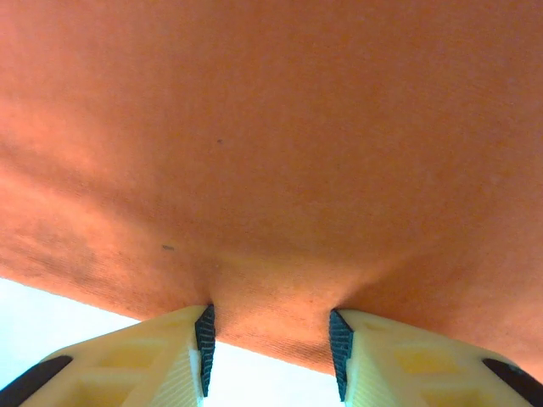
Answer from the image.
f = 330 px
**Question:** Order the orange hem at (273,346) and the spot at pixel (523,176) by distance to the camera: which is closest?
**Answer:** The spot at pixel (523,176)

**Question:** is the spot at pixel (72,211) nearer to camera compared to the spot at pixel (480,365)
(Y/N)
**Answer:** N

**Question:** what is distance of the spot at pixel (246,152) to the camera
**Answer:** 6.6 cm

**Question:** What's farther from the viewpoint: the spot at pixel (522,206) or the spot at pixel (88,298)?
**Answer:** The spot at pixel (88,298)

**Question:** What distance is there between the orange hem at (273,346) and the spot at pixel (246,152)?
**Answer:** 6.0 cm

